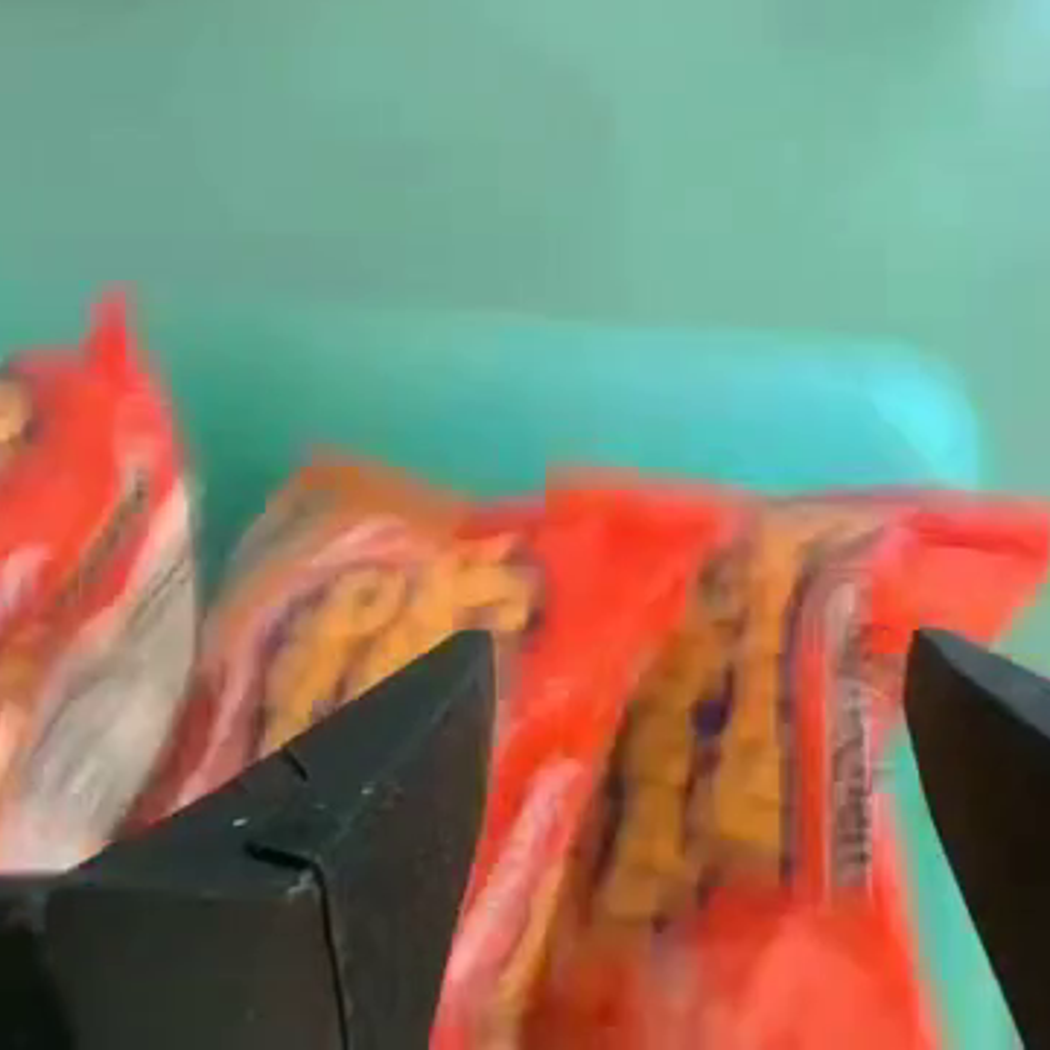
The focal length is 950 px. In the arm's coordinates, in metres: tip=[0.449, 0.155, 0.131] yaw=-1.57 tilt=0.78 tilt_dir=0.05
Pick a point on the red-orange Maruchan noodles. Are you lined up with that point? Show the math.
Red-orange Maruchan noodles: pixel (669, 733)
Going straight down, the gripper lands at: (716, 776)
Gap right in the image ≈ -0.008 m
Gap up in the image ≈ 0.009 m
Image right, in the arm's axes = (cos(yaw), sin(yaw)) = (cos(-1.57), sin(-1.57)) = (0.001, -1.000)
Image up, in the arm's axes = (-sin(yaw), cos(yaw)) = (1.000, 0.001)
Move = gap right × image right + gap up × image up = -0.008 × (0.001, -1.000) + 0.009 × (1.000, 0.001) = (0.009, 0.008) m
Goal = tip + move = (0.449, 0.155) + (0.009, 0.008) = (0.458, 0.163) m
Length of the move = √(0.009² + 0.008²) = 0.012 m
Lined up (within 0.02 m)? 0.012 < 0.02, so yes
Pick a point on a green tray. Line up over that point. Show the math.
Green tray: pixel (584, 395)
Going straight down, the gripper lands at: (716, 776)
Gap right in the image ≈ -0.026 m
Gap up in the image ≈ 0.082 m
Image right, in the arm's axes = (cos(yaw), sin(yaw)) = (cos(-1.57), sin(-1.57)) = (0.001, -1.000)
Image up, in the arm's axes = (-sin(yaw), cos(yaw)) = (1.000, 0.001)
Move = gap right × image right + gap up × image up = -0.026 × (0.001, -1.000) + 0.082 × (1.000, 0.001) = (0.082, 0.026) m
Goal = tip + move = (0.449, 0.155) + (0.082, 0.026) = (0.531, 0.181) m
Length of the move = √(0.082² + 0.026²) = 0.086 m
Lined up before the move (within 0.02 m)? 0.086 ≥ 0.02, so no
